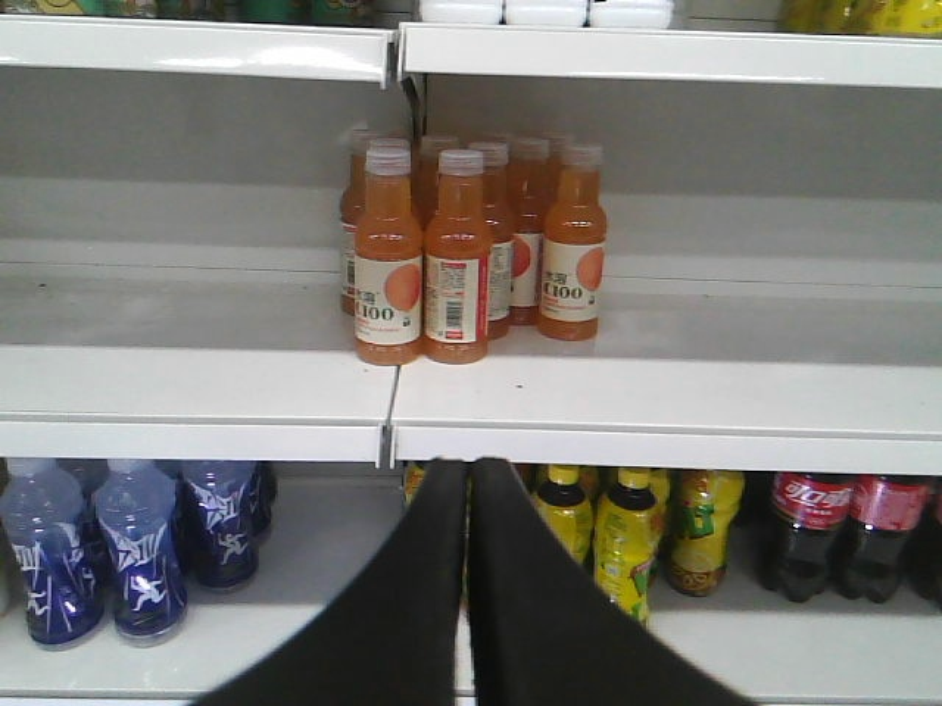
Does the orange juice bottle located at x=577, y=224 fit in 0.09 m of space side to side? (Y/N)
Y
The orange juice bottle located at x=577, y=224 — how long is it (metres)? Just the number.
0.19
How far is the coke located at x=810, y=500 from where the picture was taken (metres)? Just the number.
0.78
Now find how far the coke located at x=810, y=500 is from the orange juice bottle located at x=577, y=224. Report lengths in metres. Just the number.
0.39
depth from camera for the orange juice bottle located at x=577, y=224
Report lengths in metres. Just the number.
0.72
